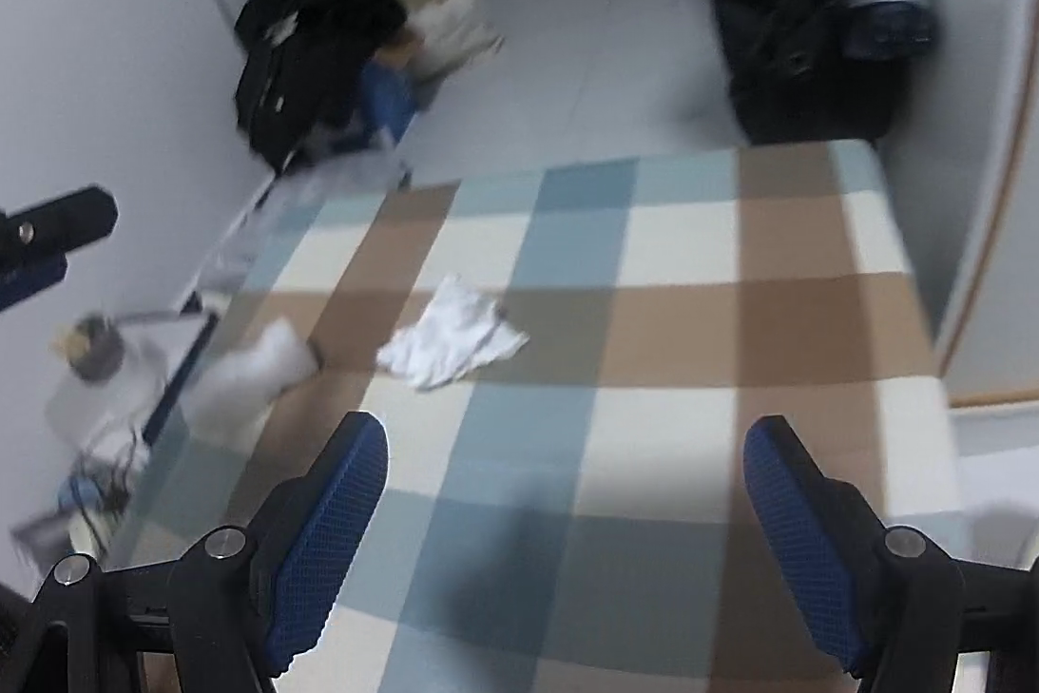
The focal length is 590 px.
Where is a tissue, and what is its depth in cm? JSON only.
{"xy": [454, 346], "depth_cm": 28.8}
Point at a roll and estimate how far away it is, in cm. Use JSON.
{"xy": [250, 373], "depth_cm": 28.6}
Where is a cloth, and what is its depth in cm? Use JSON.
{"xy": [649, 368], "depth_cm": 26.4}
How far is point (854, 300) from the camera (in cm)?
25.4
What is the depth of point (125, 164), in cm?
90.5
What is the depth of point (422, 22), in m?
1.473
